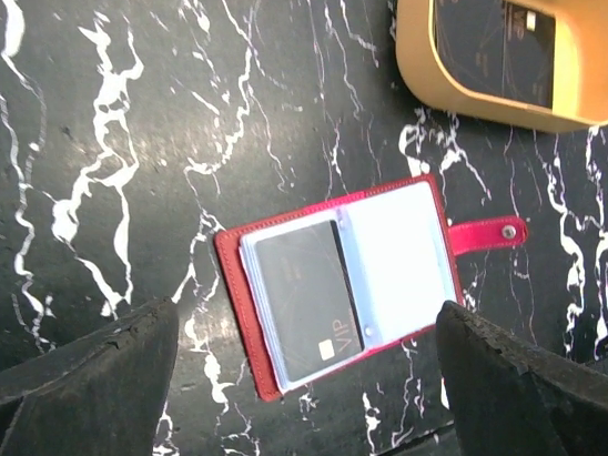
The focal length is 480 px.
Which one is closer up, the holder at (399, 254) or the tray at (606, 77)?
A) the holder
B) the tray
A
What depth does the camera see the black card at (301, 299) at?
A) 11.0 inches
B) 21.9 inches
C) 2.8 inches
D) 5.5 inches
A
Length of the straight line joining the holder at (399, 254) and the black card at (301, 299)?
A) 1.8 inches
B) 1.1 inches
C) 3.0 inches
C
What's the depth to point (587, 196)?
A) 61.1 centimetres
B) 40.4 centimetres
B
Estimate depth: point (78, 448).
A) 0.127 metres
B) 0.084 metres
B
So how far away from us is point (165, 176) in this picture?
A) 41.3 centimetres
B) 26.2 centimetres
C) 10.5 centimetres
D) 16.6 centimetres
B
